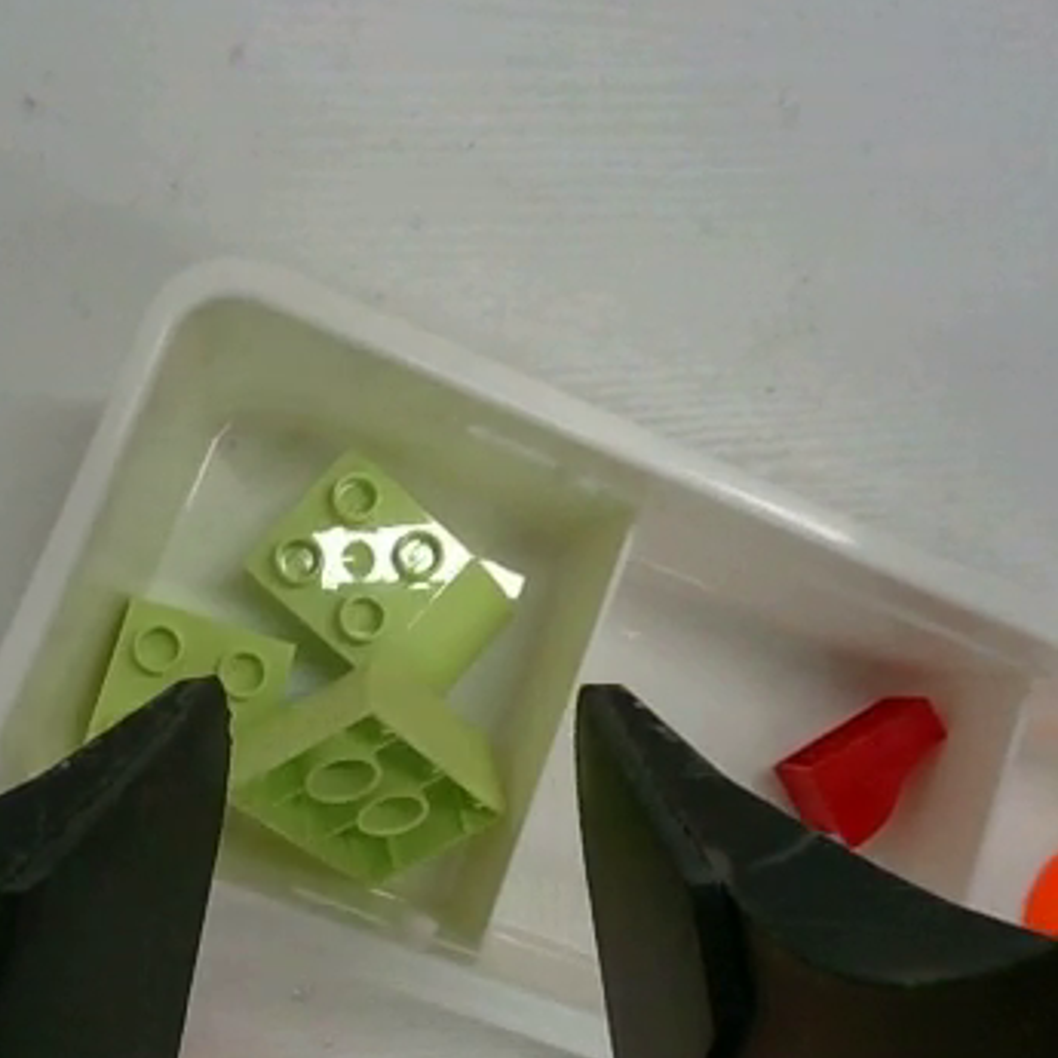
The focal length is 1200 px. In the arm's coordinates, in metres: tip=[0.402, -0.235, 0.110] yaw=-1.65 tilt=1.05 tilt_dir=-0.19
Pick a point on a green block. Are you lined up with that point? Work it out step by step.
Green block: pixel (378, 578)
Going straight down, the gripper lands at: (375, 719)
Gap right in the picture ~ 0.004 m
Gap up in the picture ~ 0.027 m
Picture right, in the arm's axes = (cos(yaw), sin(yaw)) = (cos(-1.65), sin(-1.65)) = (-0.079, -0.997)
Picture up, in the arm's axes = (-sin(yaw), cos(yaw)) = (0.997, -0.079)
Move = gap right * picture right + gap up * picture up = 0.004 * (-0.079, -0.997) + 0.027 * (0.997, -0.079) = (0.027, -0.006) m
Goal = tip + move = (0.402, -0.235) + (0.027, -0.006) = (0.429, -0.241) m
Distance to move = sqrt(0.027**2 + (-0.006)**2) = 0.028 m
Lined up (within 0.02 m)? 0.028 >= 0.02, so no
